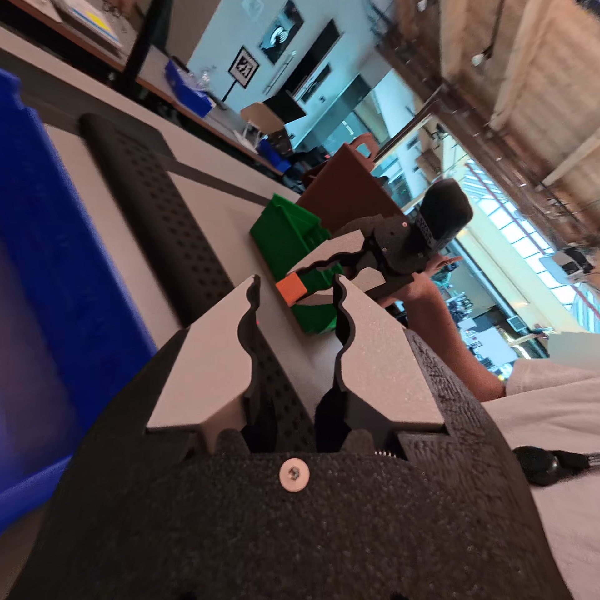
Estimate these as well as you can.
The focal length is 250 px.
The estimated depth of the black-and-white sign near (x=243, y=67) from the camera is 294.0 centimetres.
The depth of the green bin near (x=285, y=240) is 50.6 centimetres.
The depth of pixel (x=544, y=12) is 239.2 centimetres.
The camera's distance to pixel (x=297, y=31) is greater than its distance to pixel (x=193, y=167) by 371.8 centimetres.
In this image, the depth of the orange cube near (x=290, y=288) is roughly 27.0 centimetres.
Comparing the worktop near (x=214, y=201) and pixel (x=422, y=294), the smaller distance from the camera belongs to pixel (x=422, y=294).
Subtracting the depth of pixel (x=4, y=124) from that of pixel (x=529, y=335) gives 465.2 centimetres.
